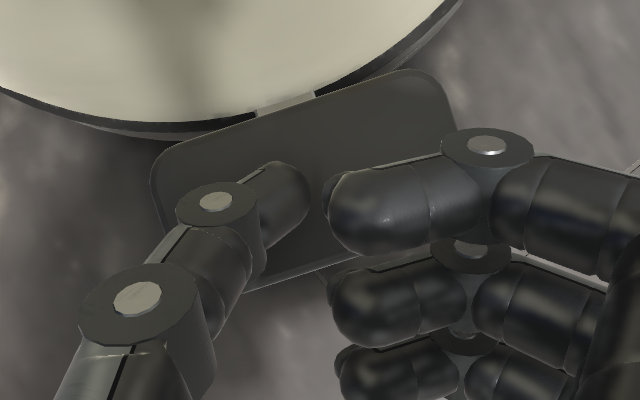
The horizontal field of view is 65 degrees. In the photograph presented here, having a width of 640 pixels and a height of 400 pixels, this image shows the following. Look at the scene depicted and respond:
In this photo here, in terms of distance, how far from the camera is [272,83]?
5.28 inches

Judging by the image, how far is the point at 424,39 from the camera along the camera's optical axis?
6.68 inches

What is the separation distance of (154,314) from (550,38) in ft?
0.55

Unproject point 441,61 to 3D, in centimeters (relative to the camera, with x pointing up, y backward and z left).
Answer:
(5.1, -18.4, -4.5)

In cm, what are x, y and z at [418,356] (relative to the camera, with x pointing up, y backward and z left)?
(-3.4, -10.9, -2.1)

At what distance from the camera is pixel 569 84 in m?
0.18

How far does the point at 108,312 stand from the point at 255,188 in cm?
4.8

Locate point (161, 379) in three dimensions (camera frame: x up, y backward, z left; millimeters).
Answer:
(-28, -78, 25)

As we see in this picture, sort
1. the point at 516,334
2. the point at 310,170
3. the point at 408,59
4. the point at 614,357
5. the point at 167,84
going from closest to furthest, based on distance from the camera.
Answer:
the point at 614,357 → the point at 516,334 → the point at 167,84 → the point at 310,170 → the point at 408,59

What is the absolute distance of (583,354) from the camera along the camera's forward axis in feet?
0.28

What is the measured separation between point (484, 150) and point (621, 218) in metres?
0.02

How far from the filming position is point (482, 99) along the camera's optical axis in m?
0.18

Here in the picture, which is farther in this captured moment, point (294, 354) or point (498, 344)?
point (294, 354)

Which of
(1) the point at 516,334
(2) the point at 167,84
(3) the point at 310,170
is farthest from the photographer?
(3) the point at 310,170

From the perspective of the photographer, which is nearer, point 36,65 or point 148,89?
point 36,65

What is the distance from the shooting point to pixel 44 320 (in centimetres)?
18.8

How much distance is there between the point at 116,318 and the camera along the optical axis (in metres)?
0.09

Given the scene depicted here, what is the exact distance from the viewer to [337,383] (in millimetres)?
184

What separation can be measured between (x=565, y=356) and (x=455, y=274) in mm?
23

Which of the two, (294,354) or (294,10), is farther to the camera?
(294,354)

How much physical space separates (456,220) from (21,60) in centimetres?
8.5

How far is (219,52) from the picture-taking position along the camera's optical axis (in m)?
0.10
